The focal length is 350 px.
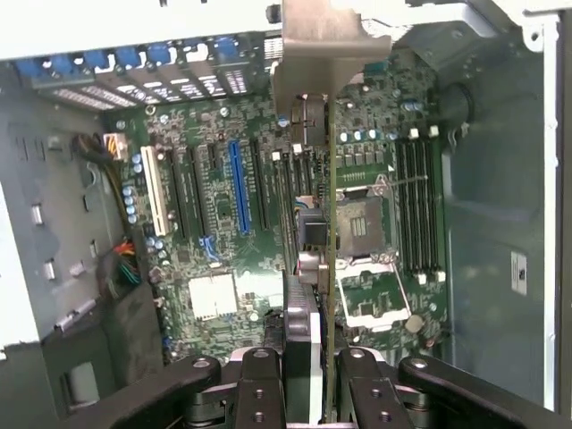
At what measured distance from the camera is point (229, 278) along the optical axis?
360 millimetres

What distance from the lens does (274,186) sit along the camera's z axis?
1.153 ft

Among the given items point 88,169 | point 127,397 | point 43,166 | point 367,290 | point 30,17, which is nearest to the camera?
point 127,397

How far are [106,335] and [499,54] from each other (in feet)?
1.12

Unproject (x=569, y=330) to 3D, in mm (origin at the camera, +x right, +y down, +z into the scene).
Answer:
(187, 73, 228)

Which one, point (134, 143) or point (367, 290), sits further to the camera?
point (367, 290)

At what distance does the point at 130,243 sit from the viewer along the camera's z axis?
0.33 m

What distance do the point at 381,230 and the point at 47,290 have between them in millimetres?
291

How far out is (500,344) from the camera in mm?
291

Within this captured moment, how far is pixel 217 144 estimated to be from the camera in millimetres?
345

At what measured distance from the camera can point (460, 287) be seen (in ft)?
1.16

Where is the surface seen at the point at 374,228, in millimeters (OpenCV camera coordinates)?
(92, 10, 363)

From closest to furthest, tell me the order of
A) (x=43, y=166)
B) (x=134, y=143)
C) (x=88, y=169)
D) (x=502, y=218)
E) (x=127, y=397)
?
(x=127, y=397) → (x=43, y=166) → (x=502, y=218) → (x=88, y=169) → (x=134, y=143)

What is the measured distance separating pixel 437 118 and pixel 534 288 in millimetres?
187

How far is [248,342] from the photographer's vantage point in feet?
1.24

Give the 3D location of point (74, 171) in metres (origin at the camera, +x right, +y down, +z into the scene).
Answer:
(-0.170, -0.038, 0.281)

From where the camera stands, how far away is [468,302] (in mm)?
341

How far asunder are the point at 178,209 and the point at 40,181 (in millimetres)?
129

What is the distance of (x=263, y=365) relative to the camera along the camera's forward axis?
0.10m

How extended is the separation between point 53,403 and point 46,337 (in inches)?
1.61

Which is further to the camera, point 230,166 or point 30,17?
point 230,166

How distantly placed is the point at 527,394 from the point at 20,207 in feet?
1.22

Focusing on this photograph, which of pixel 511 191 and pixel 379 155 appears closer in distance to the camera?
pixel 511 191
